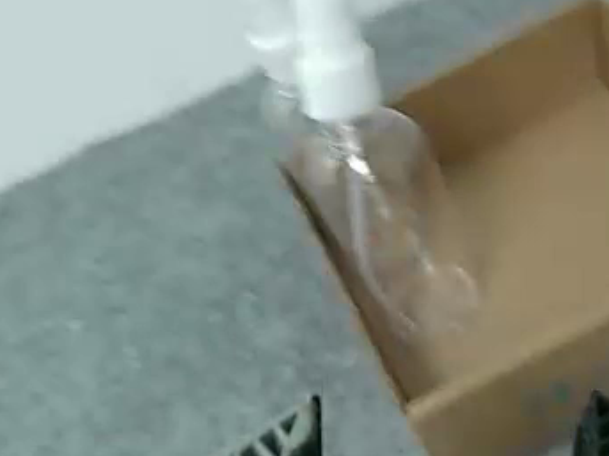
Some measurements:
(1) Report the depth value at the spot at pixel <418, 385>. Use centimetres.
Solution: 31.7
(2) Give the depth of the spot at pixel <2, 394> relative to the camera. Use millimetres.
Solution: 453
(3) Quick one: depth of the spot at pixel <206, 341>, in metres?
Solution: 0.406
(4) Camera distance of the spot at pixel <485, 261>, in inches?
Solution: 13.7
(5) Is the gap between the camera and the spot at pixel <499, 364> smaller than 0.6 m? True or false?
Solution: true
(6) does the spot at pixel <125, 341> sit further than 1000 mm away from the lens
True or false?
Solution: false
